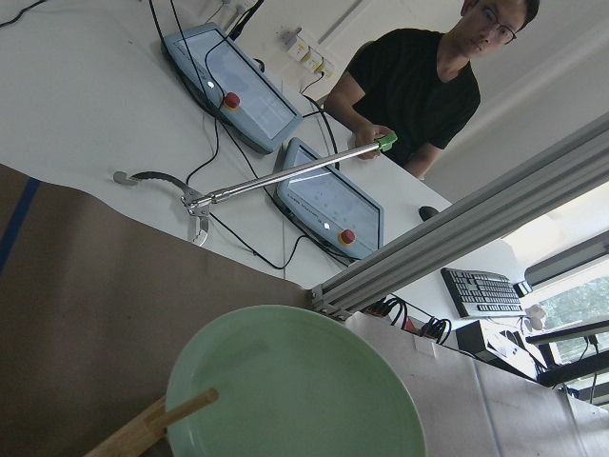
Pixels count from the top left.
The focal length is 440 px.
How far does the camera sit from the spot at (282,296)? Answer in m. 0.602
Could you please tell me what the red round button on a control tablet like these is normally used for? It is normally used to stop a machine quickly in an emergency.
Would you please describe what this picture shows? A person in a black T-shirt holds a long grabber tool over a white table with two control tablets, while a pale green round dish sits in the foreground.
Which one is less deep in the scene, the operator at (419,86) or the spot at (44,332)? spot at (44,332)
What is the depth value of the spot at (157,425)? Answer in m. 0.314
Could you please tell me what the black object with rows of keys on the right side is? A computer keyboard
